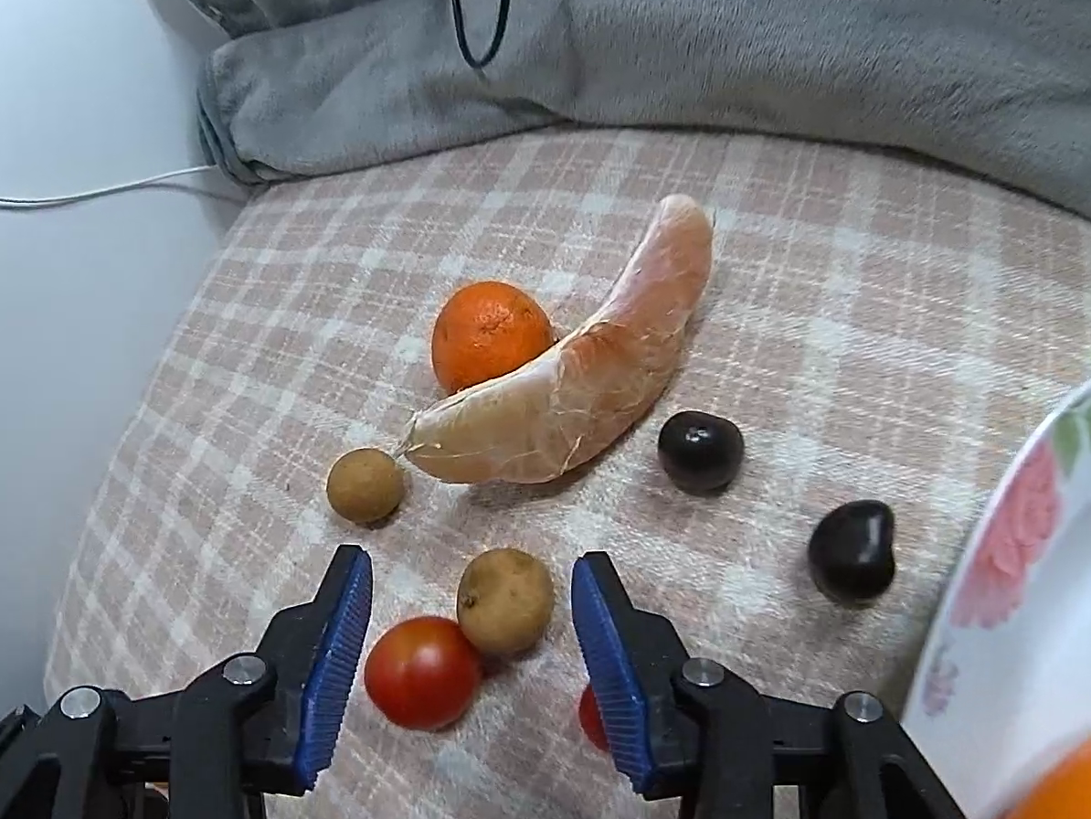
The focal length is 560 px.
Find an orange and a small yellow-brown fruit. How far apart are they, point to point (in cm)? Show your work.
Orange: pixel (493, 328), depth ≈ 16.2 cm
Small yellow-brown fruit: pixel (503, 600), depth ≈ 13.3 cm
Offset in the image plane ≈ 7.1 cm
Depth offset = 16.2 − 13.3 = 2.9 cm
Straight-line distance = √(offset in the image plane² + depth offset²) = √(7.1² + 2.9²) = 7.7 cm
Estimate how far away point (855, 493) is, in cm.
12.1
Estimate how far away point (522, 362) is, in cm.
16.2
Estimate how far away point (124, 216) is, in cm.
31.4
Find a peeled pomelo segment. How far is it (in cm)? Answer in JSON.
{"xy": [534, 423], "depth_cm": 14.5}
